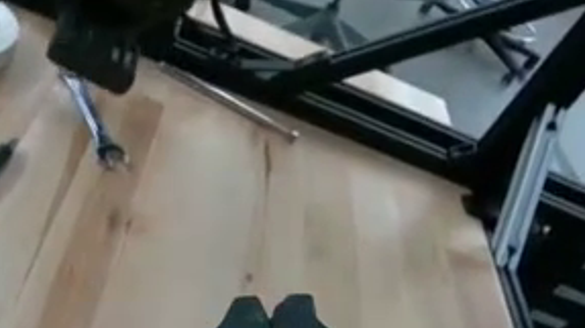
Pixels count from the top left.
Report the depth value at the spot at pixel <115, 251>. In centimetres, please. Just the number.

41

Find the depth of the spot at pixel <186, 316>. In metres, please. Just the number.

0.40

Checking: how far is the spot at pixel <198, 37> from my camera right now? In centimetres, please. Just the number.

63

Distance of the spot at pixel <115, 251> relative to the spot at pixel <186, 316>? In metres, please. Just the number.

0.06

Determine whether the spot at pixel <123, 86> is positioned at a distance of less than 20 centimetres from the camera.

Nope.

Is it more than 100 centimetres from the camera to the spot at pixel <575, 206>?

Nope.

